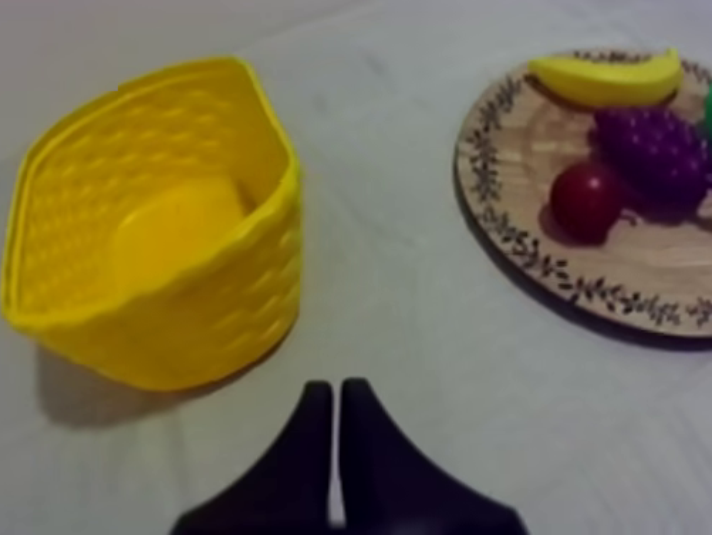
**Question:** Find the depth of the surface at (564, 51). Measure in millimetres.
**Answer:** 498 mm.

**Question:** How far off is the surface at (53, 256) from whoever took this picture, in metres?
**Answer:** 0.349 m.

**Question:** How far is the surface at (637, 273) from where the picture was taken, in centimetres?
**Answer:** 32.3 cm.

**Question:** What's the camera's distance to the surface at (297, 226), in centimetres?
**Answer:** 29.7 cm.

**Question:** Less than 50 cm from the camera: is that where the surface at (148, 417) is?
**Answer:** Yes.

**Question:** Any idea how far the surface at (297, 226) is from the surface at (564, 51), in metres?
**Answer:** 0.372 m.

